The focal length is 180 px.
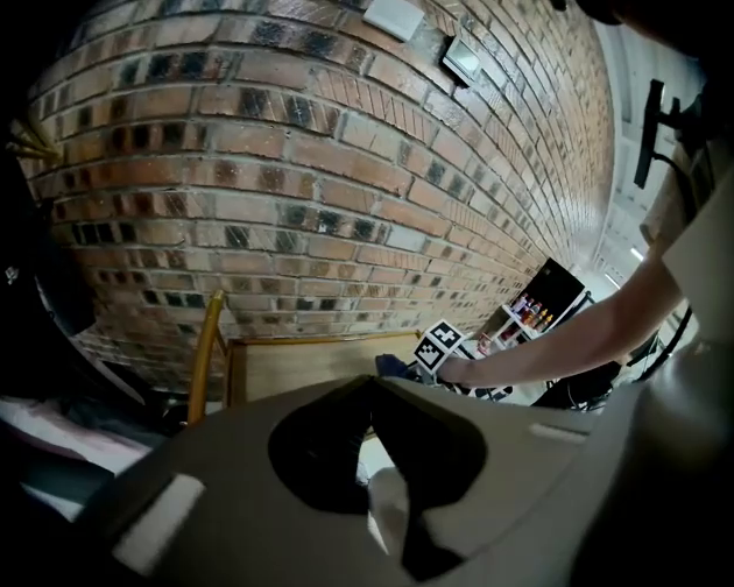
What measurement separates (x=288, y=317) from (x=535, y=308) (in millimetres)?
1515

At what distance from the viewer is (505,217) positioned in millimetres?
502

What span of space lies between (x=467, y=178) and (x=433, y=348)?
417mm

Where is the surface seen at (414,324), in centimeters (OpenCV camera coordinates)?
(21.5, 14.2, 78.3)

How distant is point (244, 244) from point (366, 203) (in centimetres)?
26.1

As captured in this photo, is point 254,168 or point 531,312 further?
point 531,312

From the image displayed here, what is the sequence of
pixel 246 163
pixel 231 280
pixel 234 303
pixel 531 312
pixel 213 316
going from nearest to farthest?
pixel 246 163, pixel 213 316, pixel 231 280, pixel 234 303, pixel 531 312

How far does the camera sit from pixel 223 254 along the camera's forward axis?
0.989 feet

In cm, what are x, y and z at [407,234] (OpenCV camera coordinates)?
(10.1, -14.9, 42.8)

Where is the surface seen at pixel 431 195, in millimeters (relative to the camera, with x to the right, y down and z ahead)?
(151, -232, 370)

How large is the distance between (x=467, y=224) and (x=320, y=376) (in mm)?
604

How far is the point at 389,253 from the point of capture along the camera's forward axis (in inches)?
17.88

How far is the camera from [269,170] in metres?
0.24

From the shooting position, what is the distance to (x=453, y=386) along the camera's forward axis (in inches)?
12.33

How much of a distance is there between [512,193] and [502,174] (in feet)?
0.35

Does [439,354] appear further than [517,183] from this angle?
No

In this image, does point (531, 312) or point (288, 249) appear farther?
point (531, 312)

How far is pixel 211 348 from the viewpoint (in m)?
0.26

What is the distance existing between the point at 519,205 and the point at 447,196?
0.38 metres

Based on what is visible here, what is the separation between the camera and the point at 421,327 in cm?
83.7

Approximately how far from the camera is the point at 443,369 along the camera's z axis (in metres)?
0.31

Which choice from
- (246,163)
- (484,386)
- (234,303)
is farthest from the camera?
(234,303)

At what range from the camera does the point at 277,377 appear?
1.252 ft
